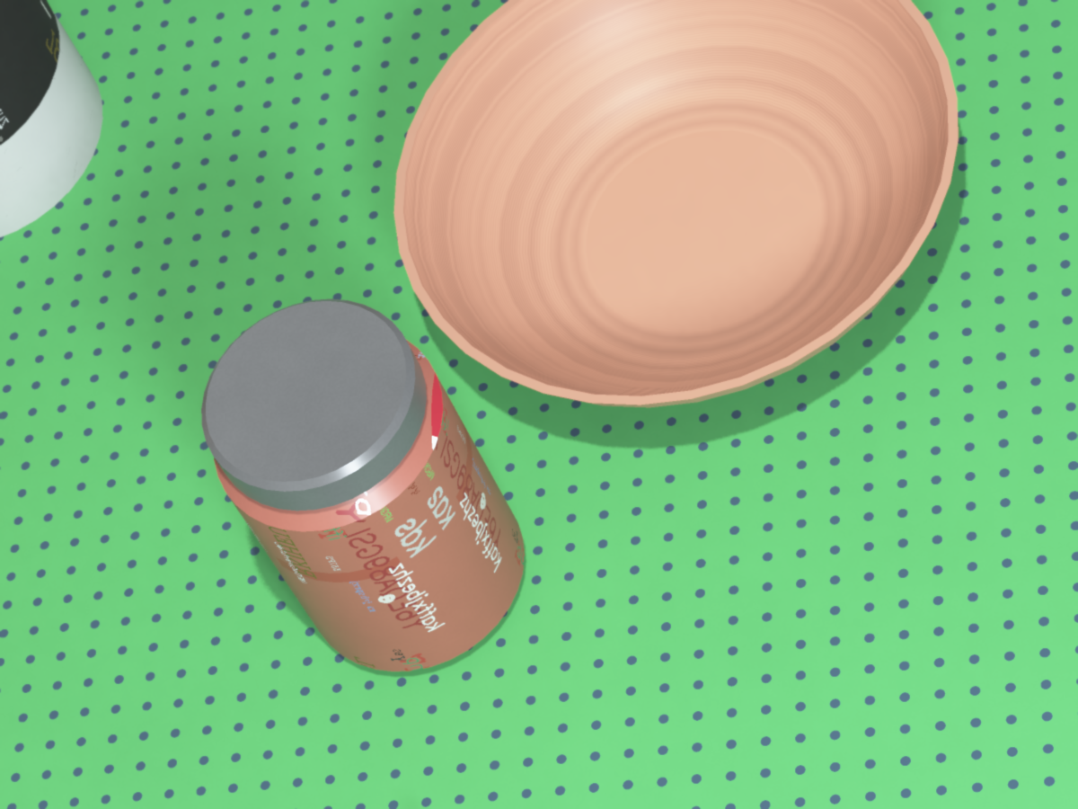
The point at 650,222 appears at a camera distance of 1.21 m.
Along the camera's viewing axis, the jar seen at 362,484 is 1.07 m out.
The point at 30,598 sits 1.21 m from the camera.
